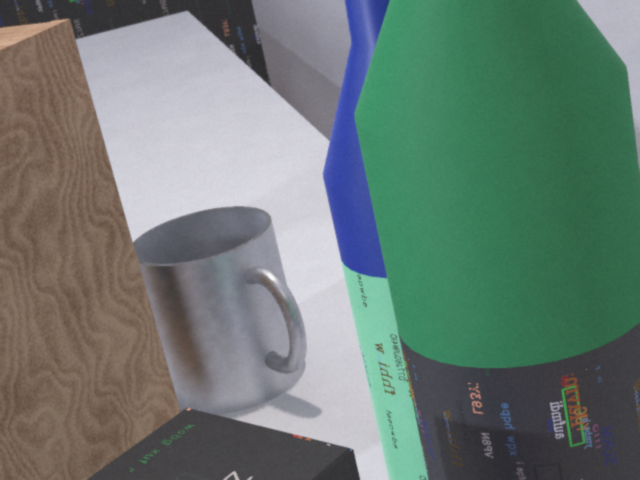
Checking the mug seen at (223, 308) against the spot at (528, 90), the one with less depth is the spot at (528, 90).
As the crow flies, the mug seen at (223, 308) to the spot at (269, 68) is one hundred forty-one centimetres.
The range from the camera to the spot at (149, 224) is one hundred eight centimetres.
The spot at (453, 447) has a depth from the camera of forty-two centimetres.
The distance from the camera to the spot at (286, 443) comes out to thirty-five centimetres.
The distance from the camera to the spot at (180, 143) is one hundred thirty centimetres.
